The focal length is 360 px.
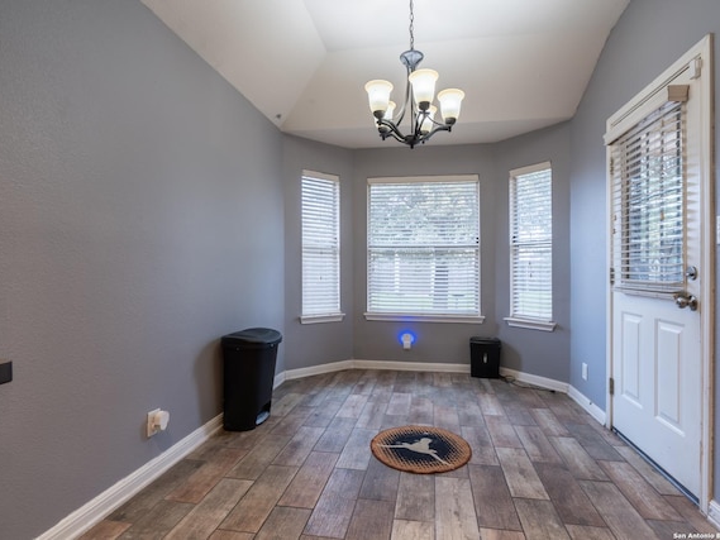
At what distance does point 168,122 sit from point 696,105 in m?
2.80

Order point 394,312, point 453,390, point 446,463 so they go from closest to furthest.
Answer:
point 446,463
point 453,390
point 394,312

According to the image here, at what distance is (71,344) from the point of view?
1582 mm

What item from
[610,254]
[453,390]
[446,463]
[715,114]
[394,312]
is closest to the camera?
[715,114]

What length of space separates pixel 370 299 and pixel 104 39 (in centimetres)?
305

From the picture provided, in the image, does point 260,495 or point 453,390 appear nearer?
point 260,495

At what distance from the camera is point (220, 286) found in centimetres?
265

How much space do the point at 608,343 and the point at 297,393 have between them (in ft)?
8.42

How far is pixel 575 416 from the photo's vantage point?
2.69m

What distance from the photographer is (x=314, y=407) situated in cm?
297

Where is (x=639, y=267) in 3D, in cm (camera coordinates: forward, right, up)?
(211, 173, 1)

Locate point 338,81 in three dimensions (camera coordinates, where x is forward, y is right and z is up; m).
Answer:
(3.22, -0.19, 1.70)

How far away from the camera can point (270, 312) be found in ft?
11.1

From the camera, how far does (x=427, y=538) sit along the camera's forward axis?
1.50 meters

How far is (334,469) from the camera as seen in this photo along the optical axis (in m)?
2.05

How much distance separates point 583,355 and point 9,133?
3718 mm

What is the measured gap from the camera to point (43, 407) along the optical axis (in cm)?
147

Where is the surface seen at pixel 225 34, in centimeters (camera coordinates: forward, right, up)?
(241, -88, 156)

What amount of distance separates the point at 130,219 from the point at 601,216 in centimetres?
307

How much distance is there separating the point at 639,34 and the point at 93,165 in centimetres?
317

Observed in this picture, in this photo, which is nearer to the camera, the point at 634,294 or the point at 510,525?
the point at 510,525

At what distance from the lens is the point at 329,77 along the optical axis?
10.5 ft

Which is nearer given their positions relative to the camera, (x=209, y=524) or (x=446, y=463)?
(x=209, y=524)
